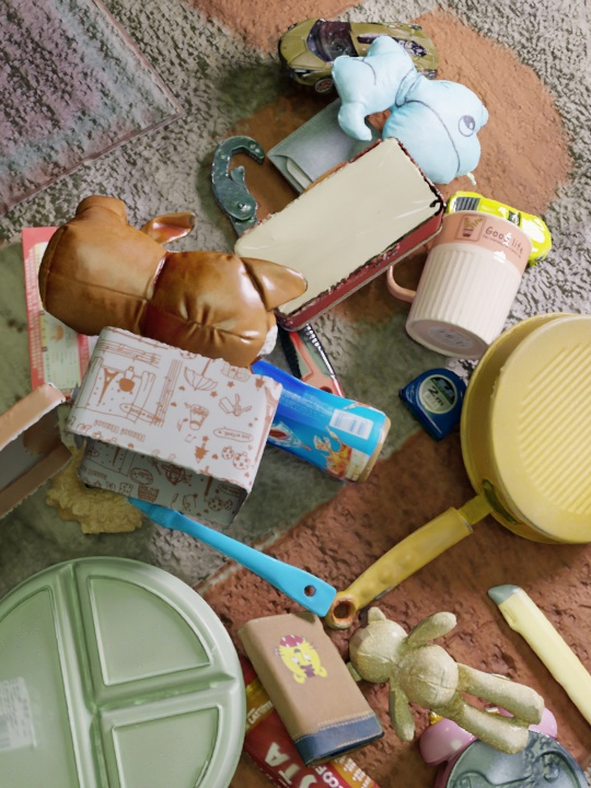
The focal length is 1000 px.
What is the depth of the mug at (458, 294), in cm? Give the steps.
Edges: (481, 212), (428, 349)
Physical span ≈ 12.8 cm
Span in the image = √((481 − 428)² + (349 − 212)²) = 147 px
Depth = focal length × physical span ÷ span in the image = 1000 × 12.8 ÷ 147 = 87.1 cm
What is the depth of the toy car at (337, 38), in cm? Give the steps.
Edges: (278, 56), (437, 56)
Physical span ≈ 14.6 cm
Span in the image = 437 − 278 = 159 px
Depth = focal length × physical span ÷ span in the image = 1000 × 14.6 ÷ 159 = 91.8 cm
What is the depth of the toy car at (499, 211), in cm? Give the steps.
Edges: (456, 191), (549, 251)
Physical span ≈ 10.2 cm
Span in the image = √((549 − 456)² + (251 − 191)²) = 111 px
Depth = focal length × physical span ÷ span in the image = 1000 × 10.2 ÷ 111 = 91.9 cm
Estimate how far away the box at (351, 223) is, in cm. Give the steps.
Edges: (276, 317), (443, 200)
Physical span ≈ 17.0 cm
Span in the image = √((443 − 276)² + (317 − 200)²) = 204 px
Depth = focal length × physical span ÷ span in the image = 1000 × 17.0 ÷ 204 = 83.3 cm
